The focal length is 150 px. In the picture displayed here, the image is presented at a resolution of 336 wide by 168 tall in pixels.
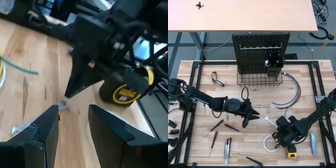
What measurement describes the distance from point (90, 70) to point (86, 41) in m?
0.060

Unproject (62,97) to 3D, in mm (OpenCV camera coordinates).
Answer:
(-45, 27, 307)

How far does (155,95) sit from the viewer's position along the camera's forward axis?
8.313 feet

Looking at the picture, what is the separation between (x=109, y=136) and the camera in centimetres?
7.4

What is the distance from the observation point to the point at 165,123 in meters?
2.072

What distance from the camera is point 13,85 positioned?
0.263 metres

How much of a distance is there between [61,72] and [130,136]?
0.312m

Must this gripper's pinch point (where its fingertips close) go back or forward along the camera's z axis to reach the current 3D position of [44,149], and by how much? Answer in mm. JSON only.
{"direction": "back", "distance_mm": 55}

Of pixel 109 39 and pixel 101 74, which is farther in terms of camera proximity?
pixel 101 74

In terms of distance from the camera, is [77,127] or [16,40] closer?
[77,127]

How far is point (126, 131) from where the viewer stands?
0.230 feet

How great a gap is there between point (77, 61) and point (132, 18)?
10.0 cm

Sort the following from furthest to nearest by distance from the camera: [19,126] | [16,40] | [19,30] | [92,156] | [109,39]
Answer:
[19,30] → [16,40] → [92,156] → [19,126] → [109,39]

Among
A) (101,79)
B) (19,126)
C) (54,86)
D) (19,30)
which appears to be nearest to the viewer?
(19,126)

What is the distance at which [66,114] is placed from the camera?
0.278 m

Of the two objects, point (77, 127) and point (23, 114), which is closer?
point (23, 114)

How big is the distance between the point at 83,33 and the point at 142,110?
0.988ft

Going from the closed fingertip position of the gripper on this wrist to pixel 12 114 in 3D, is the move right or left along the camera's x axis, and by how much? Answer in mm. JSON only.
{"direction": "left", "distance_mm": 104}

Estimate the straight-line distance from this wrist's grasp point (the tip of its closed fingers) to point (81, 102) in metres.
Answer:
0.215

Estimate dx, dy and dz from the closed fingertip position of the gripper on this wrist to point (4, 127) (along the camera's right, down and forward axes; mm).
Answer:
(-107, 43, 92)

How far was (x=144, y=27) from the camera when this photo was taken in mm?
225

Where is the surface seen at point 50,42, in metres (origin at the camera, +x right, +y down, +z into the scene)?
(-0.103, -0.127, 0.449)

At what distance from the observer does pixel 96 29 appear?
18.5 centimetres

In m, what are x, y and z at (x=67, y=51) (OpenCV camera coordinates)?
(-0.051, -0.101, 0.462)

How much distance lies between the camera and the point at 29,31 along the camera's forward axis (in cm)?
43.7

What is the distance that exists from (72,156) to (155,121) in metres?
1.995

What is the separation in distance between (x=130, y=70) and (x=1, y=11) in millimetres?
405
